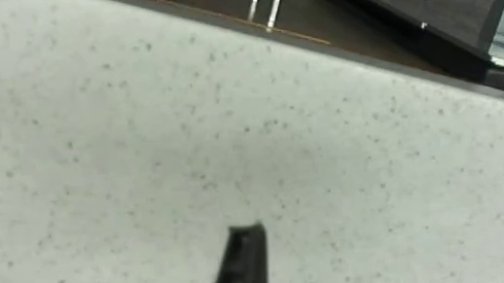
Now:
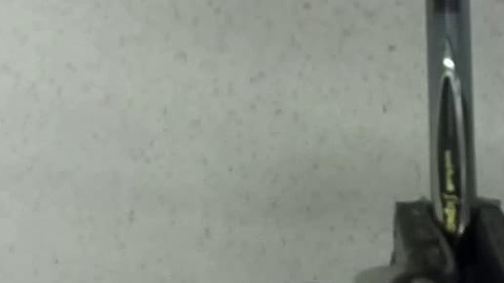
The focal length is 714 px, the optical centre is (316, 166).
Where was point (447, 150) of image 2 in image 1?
moved
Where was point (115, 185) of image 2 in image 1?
out of view
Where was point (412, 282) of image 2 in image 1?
on the gripper
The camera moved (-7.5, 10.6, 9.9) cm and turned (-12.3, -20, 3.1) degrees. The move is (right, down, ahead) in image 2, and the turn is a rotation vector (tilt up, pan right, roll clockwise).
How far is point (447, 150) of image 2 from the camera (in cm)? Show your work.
Match in image 1: it moved, so can't triangulate
Depth ~ 16.9 cm
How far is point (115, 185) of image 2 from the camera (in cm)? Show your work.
Match in image 1: out of view, so can't triangulate
Depth ~ 30.4 cm
